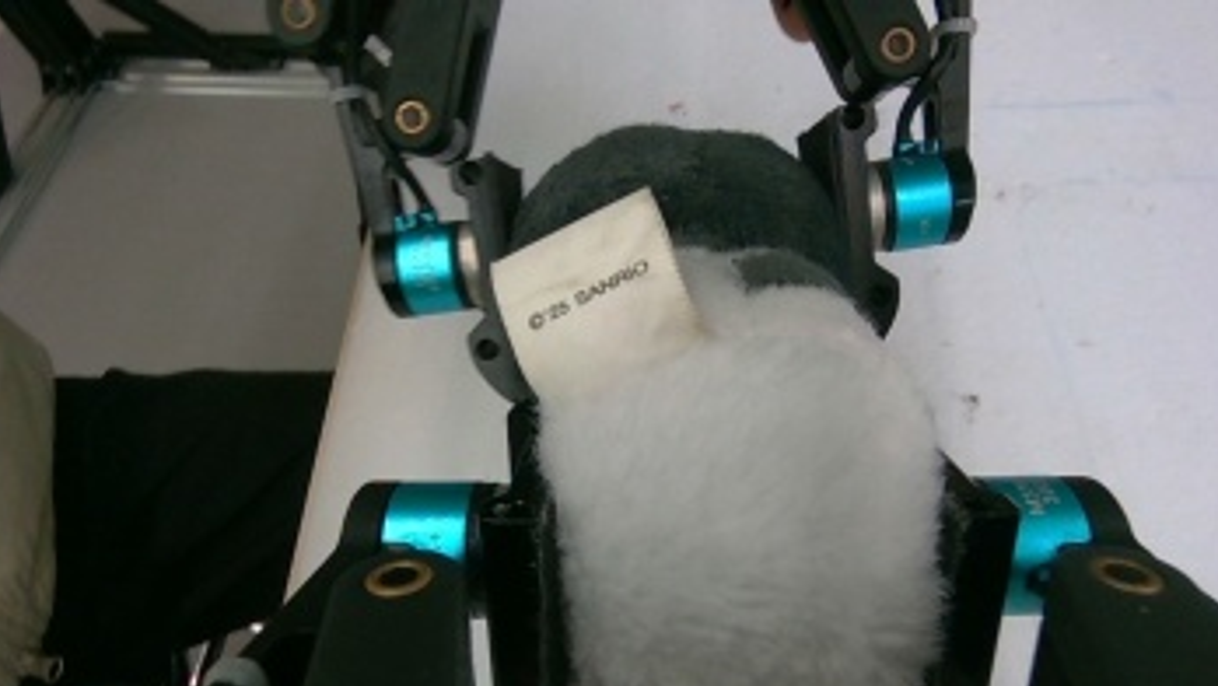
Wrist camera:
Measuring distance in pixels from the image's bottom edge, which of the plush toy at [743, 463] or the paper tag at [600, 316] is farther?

the paper tag

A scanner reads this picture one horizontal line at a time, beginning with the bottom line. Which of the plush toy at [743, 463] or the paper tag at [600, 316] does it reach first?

the plush toy

